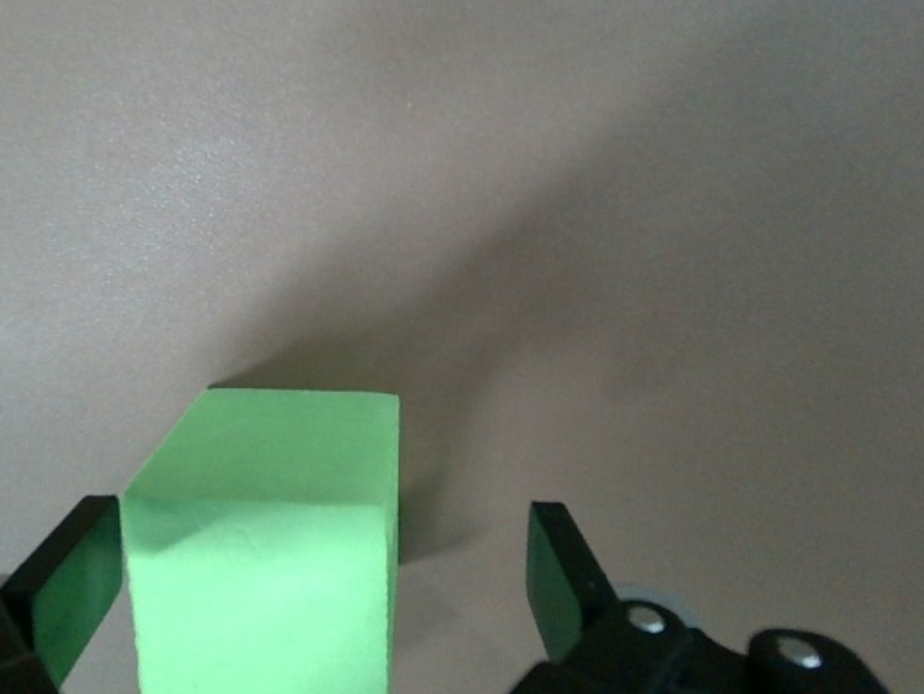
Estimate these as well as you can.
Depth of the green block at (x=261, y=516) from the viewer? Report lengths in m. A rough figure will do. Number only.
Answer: 0.15
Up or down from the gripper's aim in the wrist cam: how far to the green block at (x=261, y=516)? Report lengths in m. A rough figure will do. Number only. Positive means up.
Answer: 0.01
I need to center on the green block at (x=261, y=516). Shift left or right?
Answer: left
